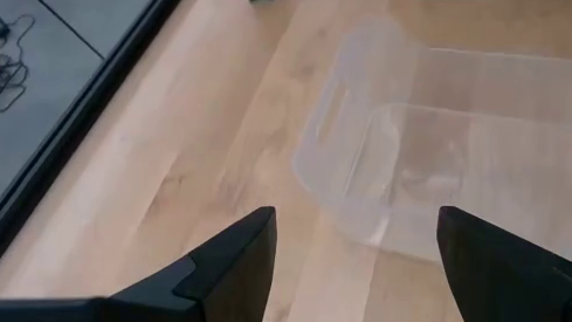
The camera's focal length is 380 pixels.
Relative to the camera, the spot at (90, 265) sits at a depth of thirty centimetres.
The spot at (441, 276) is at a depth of twenty-three centimetres.
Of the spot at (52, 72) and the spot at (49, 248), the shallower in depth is the spot at (49, 248).
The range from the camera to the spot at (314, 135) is twenty-two centimetres.
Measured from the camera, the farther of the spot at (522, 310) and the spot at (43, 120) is the spot at (43, 120).
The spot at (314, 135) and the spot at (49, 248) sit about twenty-five centimetres from each other.
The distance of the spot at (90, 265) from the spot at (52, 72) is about two hundred nine centimetres.
